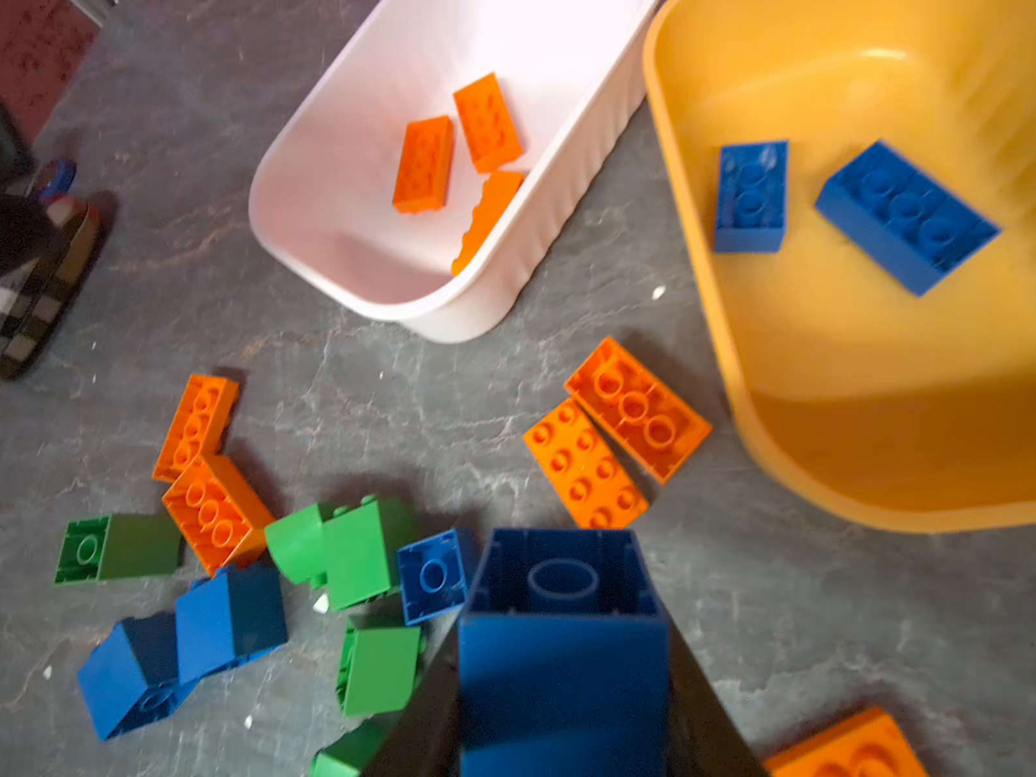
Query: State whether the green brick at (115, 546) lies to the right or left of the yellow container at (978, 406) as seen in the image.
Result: left
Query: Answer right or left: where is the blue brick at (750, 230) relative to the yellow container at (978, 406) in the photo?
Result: left
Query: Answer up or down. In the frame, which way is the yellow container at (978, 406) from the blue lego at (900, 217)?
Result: down
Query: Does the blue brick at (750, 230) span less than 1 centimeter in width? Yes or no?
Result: No
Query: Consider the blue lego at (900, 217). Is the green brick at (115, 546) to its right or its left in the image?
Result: left
